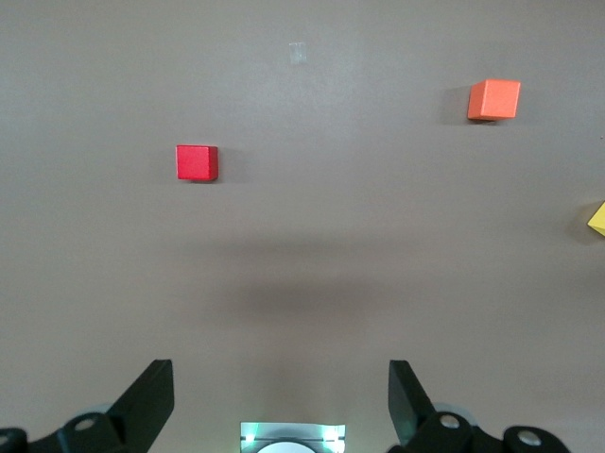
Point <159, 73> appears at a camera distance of 55.1cm.
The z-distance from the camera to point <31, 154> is 57.7cm.
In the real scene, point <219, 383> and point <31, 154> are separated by 49.5cm, point to point.
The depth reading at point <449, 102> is 55.7cm.
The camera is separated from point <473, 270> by 61.2cm.
